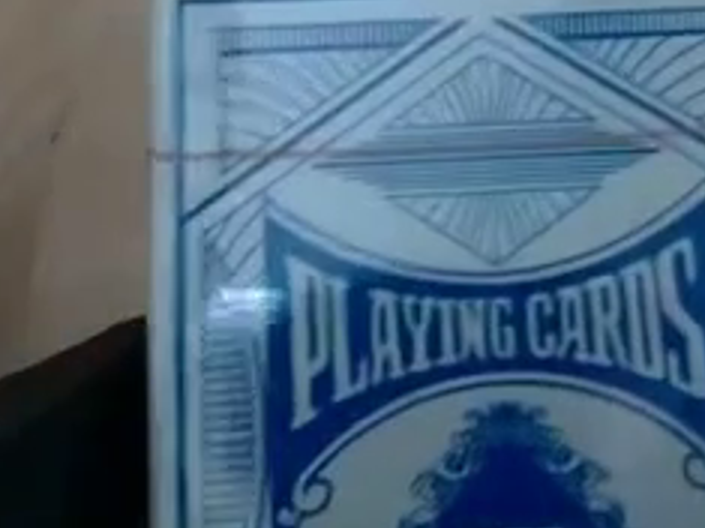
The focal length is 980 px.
### What depth would a depth sensor at the camera report for the point at (61, 313)?
4.2 inches.

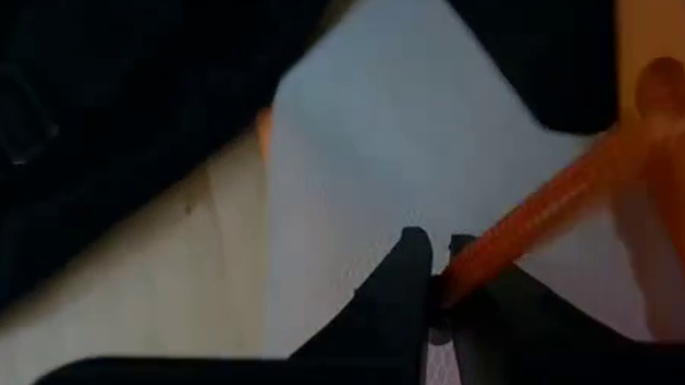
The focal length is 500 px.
### What depth would a depth sensor at the camera report for the point at (332, 274)?
9.3 inches.

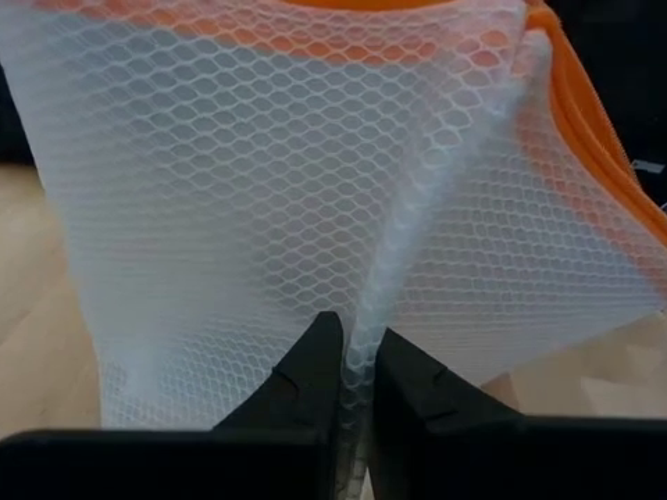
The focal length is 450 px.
### What depth would a depth sensor at the camera report for the point at (168, 342)?
5.9 inches.

